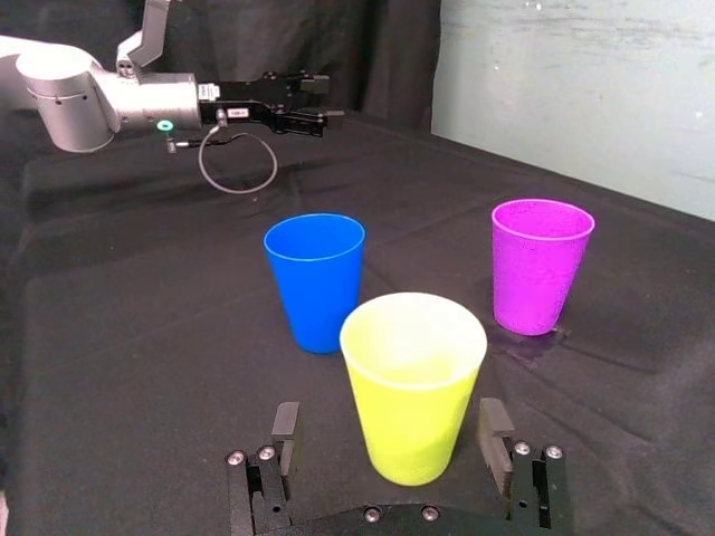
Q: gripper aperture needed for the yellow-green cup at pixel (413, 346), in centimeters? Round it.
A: around 6 centimeters
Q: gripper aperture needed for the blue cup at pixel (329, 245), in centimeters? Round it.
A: around 5 centimeters
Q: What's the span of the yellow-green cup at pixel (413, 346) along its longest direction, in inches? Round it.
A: around 4 inches
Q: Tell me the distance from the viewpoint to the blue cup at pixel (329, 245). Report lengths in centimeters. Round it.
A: around 31 centimeters
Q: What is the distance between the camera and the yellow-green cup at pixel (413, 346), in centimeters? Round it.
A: around 23 centimeters
